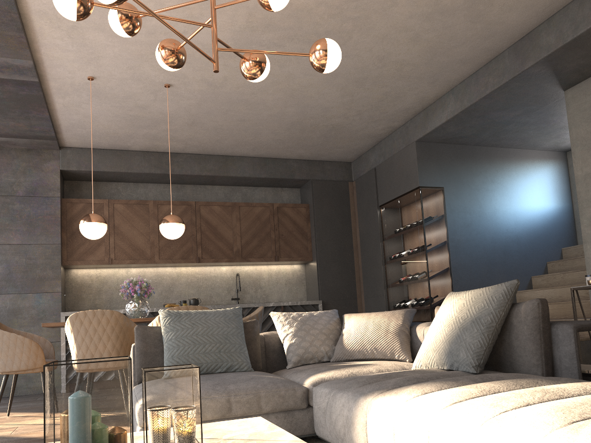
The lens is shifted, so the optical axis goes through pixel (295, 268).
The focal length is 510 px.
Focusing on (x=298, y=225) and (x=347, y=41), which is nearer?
(x=347, y=41)

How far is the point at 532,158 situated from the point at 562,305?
2.33m

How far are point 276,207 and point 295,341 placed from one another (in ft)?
14.4

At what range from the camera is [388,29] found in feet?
14.1

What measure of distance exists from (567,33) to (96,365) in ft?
14.6

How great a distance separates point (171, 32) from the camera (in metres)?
4.14

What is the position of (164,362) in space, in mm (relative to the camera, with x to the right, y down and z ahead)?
(-758, 545, 2942)

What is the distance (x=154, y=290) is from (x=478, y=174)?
4571 mm

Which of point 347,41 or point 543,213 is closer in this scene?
point 347,41

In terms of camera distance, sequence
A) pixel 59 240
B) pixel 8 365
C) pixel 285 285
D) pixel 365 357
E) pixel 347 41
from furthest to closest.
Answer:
1. pixel 285 285
2. pixel 59 240
3. pixel 347 41
4. pixel 8 365
5. pixel 365 357

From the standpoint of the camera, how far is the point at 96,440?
1.23 metres

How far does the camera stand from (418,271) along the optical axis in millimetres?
6206

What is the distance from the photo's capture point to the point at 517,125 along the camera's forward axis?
5.87 metres

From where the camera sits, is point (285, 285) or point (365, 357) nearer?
point (365, 357)

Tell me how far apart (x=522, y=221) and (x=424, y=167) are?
1.55 meters

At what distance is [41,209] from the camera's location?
6293 millimetres

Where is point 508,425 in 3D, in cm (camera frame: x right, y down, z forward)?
(56, 42, 134)

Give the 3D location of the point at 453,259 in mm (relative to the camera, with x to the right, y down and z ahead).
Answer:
(1914, -101, 6158)

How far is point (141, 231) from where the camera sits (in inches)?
268

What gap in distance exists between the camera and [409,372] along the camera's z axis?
7.82 feet

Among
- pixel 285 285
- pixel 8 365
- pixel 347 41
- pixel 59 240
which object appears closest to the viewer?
pixel 8 365

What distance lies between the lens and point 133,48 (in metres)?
4.35

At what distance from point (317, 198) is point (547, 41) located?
3809 mm
